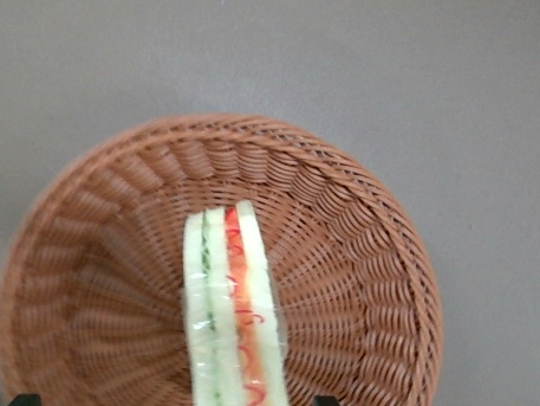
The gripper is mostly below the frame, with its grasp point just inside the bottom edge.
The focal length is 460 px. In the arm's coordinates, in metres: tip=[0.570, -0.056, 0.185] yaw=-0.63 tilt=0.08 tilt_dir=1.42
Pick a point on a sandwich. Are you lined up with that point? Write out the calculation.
Sandwich: pixel (236, 332)
Going straight down, the gripper lands at: (198, 336)
Error right in the image ≈ 0.021 m
Error up in the image ≈ 0.003 m
Image right, in the arm's axes = (cos(yaw), sin(yaw)) = (cos(-0.63), sin(-0.63)) = (0.808, -0.589)
Image up, in the arm's axes = (-sin(yaw), cos(yaw)) = (0.589, 0.808)
Move = error right · image right + error up · image up = 0.021 · (0.808, -0.589) + 0.003 · (0.589, 0.808) = (0.019, -0.010) m
New position = tip + move = (0.570, -0.056) + (0.019, -0.010) = (0.589, -0.066) m
Length of the move = √(0.019² + (-0.010)²) = 0.021 m
Lined up (within 0.02 m)? 0.021 ≥ 0.02, so no
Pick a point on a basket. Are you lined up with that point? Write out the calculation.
Basket: pixel (82, 309)
Going straight down, the gripper lands at: (198, 336)
Error right in the image ≈ -0.093 m
Error up in the image ≈ -0.003 m
Image right, in the arm's axes = (cos(yaw), sin(yaw)) = (cos(-0.63), sin(-0.63)) = (0.808, -0.589)
Image up, in the arm's axes = (-sin(yaw), cos(yaw)) = (0.589, 0.808)
Move = error right · image right + error up · image up = -0.093 · (0.808, -0.589) + (-0.003) · (0.589, 0.808) = (-0.077, 0.052) m
New position = tip + move = (0.570, -0.056) + (-0.077, 0.052) = (0.493, -0.004) m
Length of the move = √((-0.077)² + 0.052²) = 0.093 m
Lined up (within 0.02 m)? 0.093 ≥ 0.02, so no
